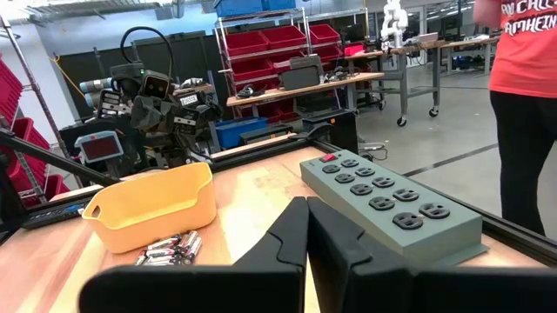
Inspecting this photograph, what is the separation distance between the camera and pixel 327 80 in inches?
120.79

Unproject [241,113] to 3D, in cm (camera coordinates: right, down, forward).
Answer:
(-47.9, -56.1, 347.2)

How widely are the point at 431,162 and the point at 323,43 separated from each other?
2.126 meters

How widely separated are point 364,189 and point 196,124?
37.7cm

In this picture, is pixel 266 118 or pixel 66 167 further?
pixel 266 118

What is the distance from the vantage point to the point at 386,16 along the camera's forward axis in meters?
3.391

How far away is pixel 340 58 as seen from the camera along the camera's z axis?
3716mm

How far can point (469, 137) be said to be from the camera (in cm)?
287.5

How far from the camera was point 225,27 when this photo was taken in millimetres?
3639

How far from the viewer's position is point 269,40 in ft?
11.627

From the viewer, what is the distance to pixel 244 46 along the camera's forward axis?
3483 mm

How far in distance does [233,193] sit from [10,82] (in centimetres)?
155.8

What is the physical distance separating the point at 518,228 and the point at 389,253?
14.17 inches

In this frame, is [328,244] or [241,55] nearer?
[328,244]

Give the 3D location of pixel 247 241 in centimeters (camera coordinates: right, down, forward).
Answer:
(-5.0, 12.5, 42.9)

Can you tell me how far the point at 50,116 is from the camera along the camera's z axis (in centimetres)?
170.3

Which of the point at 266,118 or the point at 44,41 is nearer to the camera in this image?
the point at 266,118

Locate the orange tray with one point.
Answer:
[165, 209]
